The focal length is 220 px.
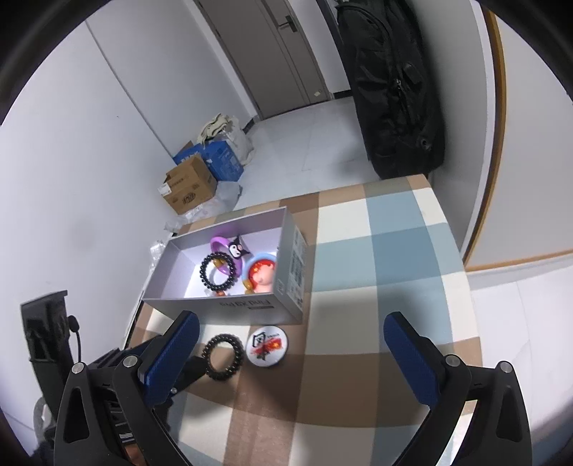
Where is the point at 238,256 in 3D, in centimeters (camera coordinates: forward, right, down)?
(24.1, -6.0, 0.8)

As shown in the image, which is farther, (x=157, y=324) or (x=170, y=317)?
(x=157, y=324)

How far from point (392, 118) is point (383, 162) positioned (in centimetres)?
11.1

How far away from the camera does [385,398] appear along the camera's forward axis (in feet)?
0.414

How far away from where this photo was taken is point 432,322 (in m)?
0.147

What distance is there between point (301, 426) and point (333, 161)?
1.190 meters

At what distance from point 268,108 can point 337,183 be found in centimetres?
175.4

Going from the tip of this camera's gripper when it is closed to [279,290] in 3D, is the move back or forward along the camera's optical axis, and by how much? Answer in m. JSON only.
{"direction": "forward", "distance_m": 0.034}

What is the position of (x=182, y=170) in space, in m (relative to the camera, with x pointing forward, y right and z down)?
(1.036, -0.599, -0.428)

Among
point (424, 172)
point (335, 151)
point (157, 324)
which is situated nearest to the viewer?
point (157, 324)

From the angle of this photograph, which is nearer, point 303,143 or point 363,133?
point 363,133

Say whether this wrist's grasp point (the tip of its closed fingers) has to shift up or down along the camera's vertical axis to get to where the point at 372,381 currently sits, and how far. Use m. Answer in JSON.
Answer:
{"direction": "down", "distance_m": 0.064}

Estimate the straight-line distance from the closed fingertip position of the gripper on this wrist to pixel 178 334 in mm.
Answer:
70

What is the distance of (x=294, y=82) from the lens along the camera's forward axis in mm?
1817

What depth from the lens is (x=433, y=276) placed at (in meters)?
0.169

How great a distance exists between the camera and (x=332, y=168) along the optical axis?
108.8 cm

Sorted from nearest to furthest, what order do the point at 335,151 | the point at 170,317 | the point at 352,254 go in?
1. the point at 352,254
2. the point at 170,317
3. the point at 335,151

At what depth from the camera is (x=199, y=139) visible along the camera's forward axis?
1268 mm

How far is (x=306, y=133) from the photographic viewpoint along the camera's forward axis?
1.508m

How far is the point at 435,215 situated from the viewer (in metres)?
0.205

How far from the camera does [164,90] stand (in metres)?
1.025

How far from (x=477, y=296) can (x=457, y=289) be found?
508 mm

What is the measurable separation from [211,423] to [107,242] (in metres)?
1.015

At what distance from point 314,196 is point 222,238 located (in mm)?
141

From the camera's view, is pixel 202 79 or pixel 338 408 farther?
pixel 202 79

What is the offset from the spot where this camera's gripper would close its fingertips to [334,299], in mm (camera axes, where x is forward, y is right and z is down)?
(69, 37, 10)

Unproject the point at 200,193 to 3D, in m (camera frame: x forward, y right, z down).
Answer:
(1.062, -0.485, -0.292)
